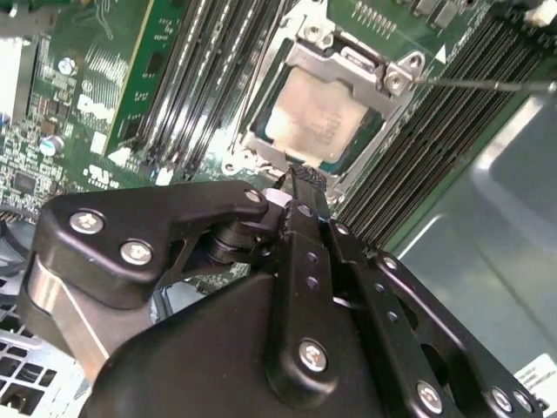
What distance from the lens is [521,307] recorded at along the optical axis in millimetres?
138

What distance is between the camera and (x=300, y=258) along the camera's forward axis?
8.9 cm

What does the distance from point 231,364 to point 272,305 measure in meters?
0.019

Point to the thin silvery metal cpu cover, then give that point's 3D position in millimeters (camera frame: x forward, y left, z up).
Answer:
(349, 58), at (155, -33, 67)

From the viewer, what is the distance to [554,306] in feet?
0.419

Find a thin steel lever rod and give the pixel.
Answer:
[486,84]

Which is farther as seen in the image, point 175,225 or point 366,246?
point 366,246

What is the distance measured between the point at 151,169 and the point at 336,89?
4.01 inches

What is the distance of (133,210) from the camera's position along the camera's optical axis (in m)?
0.079

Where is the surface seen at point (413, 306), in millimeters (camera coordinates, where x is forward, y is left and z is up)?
(106, -42, -30)

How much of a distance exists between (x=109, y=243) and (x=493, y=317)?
0.155m

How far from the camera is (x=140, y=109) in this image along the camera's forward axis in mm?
164

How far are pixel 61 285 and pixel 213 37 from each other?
13.4 cm

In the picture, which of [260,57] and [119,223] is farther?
[260,57]

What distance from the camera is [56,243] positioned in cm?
6.3

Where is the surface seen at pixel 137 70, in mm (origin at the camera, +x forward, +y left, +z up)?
(142, 57, 57)

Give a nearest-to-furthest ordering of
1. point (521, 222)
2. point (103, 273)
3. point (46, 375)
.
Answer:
point (103, 273) < point (521, 222) < point (46, 375)

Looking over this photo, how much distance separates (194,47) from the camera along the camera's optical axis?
162mm

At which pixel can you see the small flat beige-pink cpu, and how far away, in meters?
[318, 113], 0.173 meters

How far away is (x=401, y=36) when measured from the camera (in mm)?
162
